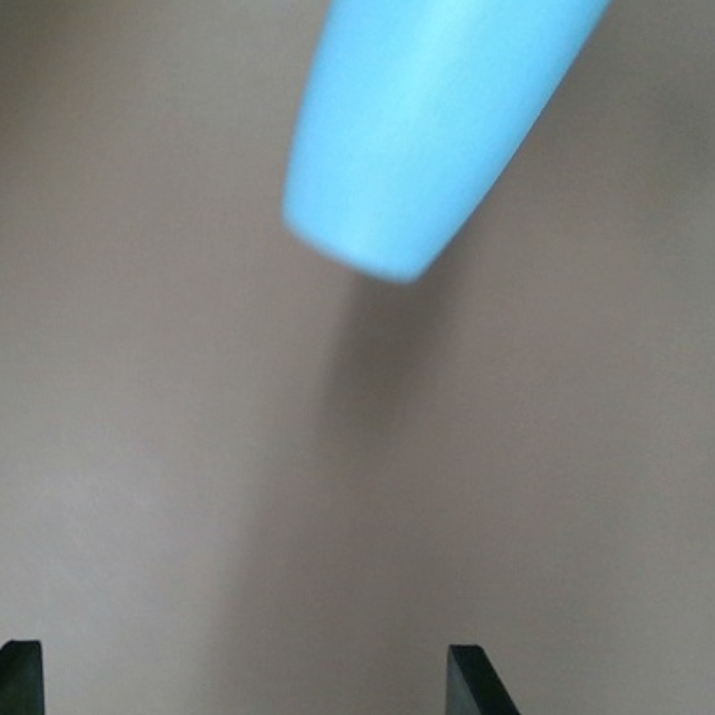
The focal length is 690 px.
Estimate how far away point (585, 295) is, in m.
0.64
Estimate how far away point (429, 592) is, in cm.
56.2
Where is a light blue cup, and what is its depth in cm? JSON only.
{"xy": [440, 62], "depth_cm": 22.7}
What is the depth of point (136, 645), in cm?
52.4
